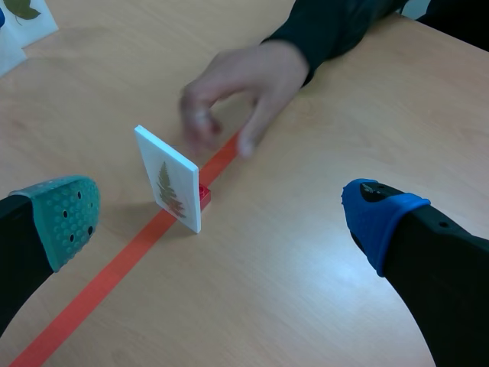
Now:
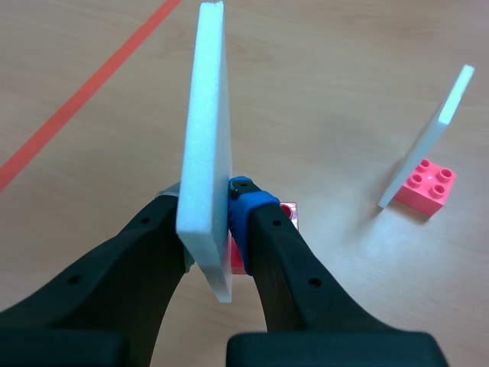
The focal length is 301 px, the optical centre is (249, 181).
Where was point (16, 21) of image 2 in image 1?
[163, 50]
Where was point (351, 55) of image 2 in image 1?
[473, 176]
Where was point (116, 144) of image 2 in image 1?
[255, 216]
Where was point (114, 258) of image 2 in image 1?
on the gripper
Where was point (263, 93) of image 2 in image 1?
hidden
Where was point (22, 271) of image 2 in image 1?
[174, 323]
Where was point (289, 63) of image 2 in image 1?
[415, 170]
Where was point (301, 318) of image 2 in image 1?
on the gripper
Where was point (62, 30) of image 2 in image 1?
[204, 70]
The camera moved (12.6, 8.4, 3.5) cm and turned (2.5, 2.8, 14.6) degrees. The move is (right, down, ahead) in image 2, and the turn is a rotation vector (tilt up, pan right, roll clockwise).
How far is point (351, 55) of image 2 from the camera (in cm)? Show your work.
Same point in image 1: (473, 176)
Lens distortion: small
With the camera's turn undone = (473, 176) rotated by (-2.5, -2.8, -14.6) degrees = (444, 137)
Shift in x = 444 - 351 = 93 px
Pixels from centre = 444 - 249 = 195 px
Depth = (focal length * move right - pixels from centre * move ahead) / shift = (301 * 12.6 - 195 * 3.5) / 93 = (3792.6 - 682.5) / 93 = 3110.1 / 93 = 33.4 cm
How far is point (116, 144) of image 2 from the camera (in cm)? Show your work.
Same point in image 1: (255, 216)
Lens distortion: small
With the camera's turn undone = (255, 216) rotated by (-2.5, -2.8, -14.6) degrees = (251, 228)
Shift in x = 251 - 116 = 135 px
Pixels from centre = 251 - 249 = 2 px
Depth = (focal length * move right - pixels from centre * move ahead) / shift = (301 * 12.6 - 2 * 3.5) / 135 = (3792.6 - 7) / 135 = 3785.6 / 135 = 28.0 cm
